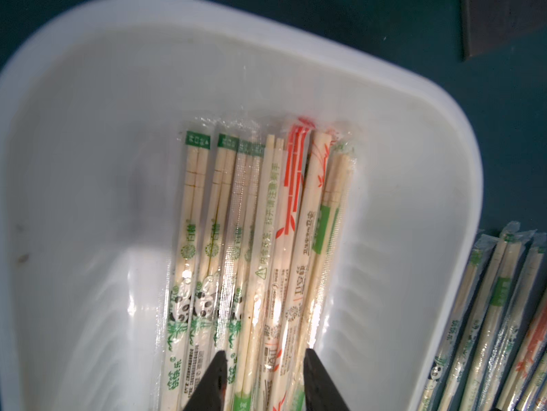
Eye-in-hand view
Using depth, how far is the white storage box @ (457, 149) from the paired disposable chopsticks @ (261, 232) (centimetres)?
~9.2 cm

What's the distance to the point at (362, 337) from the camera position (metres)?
Maybe 0.139 m.

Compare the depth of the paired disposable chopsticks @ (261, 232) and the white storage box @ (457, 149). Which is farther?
I think the paired disposable chopsticks.

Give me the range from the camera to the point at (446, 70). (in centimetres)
Somewhere near 15.2 cm.

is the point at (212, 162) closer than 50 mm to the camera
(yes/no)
No.

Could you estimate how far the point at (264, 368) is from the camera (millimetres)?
Maybe 146 mm.

